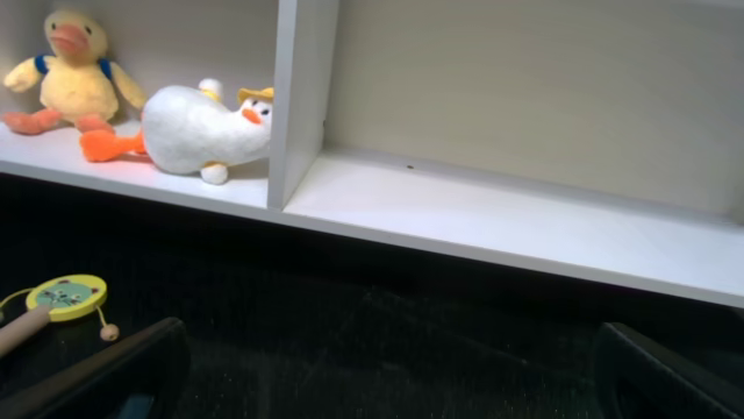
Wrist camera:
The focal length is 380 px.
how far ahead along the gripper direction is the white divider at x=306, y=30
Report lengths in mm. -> 242 mm.
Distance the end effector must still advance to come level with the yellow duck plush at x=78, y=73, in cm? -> Close to 32.0 cm.
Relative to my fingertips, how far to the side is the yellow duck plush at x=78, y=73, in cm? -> Looks like 29.8 cm left.
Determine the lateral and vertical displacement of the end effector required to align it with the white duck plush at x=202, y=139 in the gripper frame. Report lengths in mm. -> Go 143 mm left and 21 mm down.
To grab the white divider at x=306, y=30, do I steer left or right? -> It's left for the white divider at x=306, y=30.
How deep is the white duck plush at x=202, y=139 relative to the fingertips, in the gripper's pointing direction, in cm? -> The white duck plush at x=202, y=139: 23.0 cm.
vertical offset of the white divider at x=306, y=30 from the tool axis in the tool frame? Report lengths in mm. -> It's 59 mm up.
